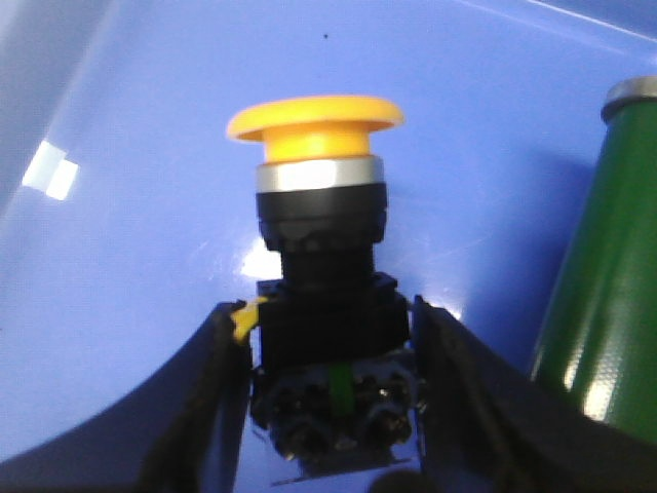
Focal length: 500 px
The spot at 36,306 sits 0.182 m from the camera.
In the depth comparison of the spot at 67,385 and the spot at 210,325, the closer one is the spot at 210,325.
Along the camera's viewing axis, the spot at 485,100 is 0.186 m out.
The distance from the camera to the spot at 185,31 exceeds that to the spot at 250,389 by 0.086 m.
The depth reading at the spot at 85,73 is 0.197 m.
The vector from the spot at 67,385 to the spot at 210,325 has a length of 0.104 m.
